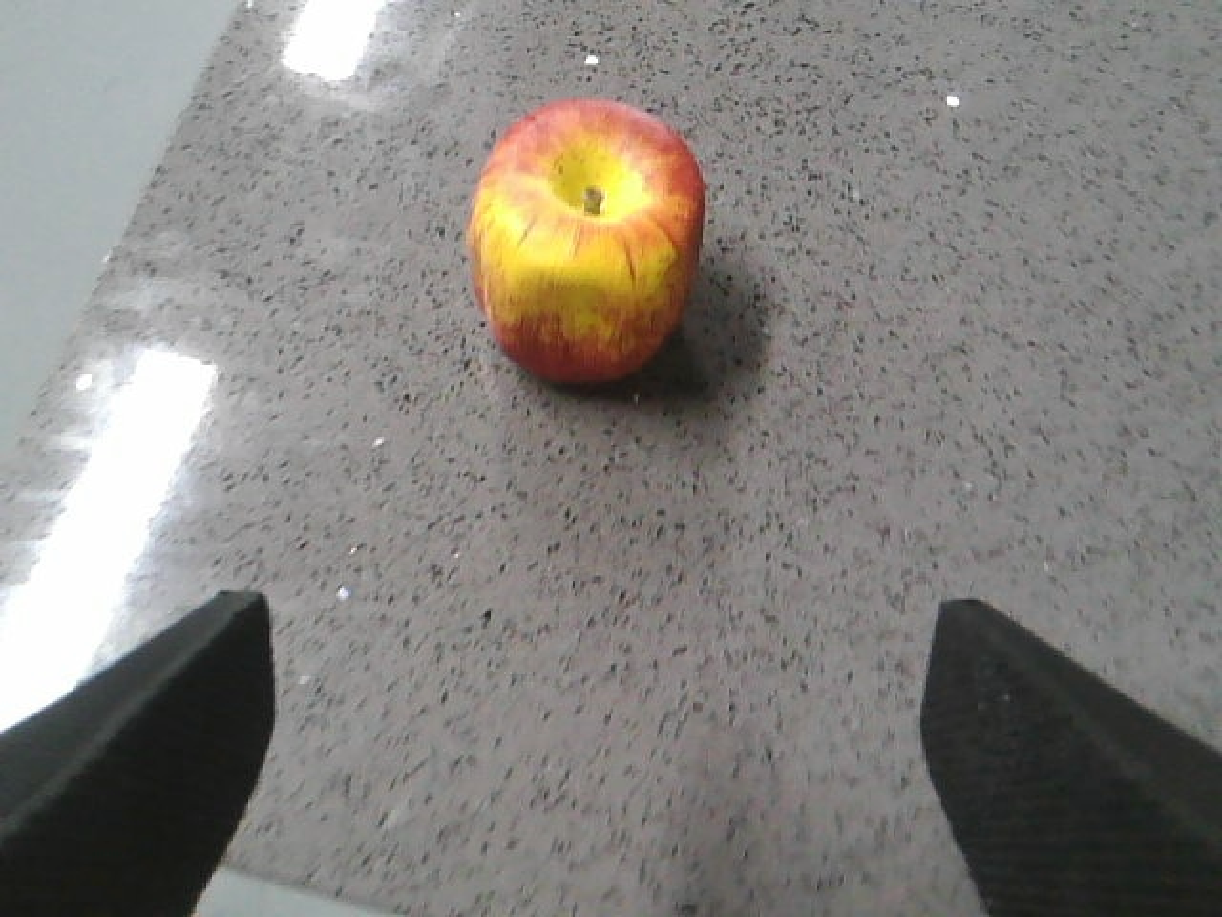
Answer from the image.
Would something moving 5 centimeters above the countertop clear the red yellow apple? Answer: No.
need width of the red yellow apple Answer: Looks like 6.4 centimeters.
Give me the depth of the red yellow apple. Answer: Looks like 24.9 centimeters.
